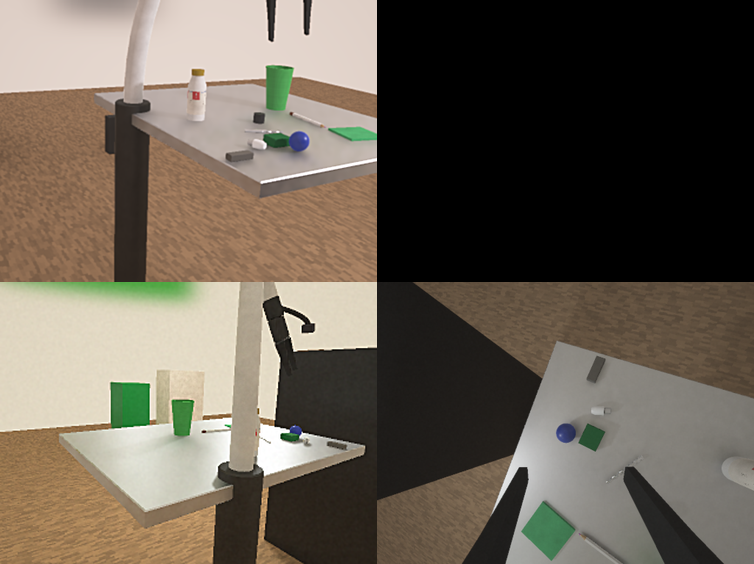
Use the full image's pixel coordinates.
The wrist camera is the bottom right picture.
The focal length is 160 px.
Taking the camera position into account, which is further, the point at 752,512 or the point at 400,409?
the point at 400,409

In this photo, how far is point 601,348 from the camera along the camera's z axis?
1073 mm

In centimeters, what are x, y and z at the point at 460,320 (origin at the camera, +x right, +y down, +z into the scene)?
(-32.6, -31.9, 48.6)

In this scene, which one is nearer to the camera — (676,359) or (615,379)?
(615,379)

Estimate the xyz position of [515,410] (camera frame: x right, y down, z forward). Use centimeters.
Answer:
(-30.8, -7.5, 97.0)

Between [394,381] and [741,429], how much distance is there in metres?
0.754

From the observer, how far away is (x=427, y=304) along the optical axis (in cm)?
40.2

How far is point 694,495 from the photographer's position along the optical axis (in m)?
0.277

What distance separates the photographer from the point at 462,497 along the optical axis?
1343 mm

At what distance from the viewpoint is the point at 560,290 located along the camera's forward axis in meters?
1.147

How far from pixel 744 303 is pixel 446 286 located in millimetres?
2220

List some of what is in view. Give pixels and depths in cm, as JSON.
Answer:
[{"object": "tile", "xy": [547, 530], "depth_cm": 33.6}, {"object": "pencil", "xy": [600, 549], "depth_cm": 30.7}, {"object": "ball", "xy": [566, 433], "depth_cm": 29.3}, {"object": "block", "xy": [591, 437], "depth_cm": 30.2}, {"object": "plug", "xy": [601, 410], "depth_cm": 30.0}]

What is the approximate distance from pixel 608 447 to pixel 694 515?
7.36 inches

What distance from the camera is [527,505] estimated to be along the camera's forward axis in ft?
1.162

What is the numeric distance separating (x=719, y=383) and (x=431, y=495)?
2347mm

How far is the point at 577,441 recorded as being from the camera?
1.075 ft

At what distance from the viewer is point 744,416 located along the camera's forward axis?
0.857 feet

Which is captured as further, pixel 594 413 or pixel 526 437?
pixel 526 437
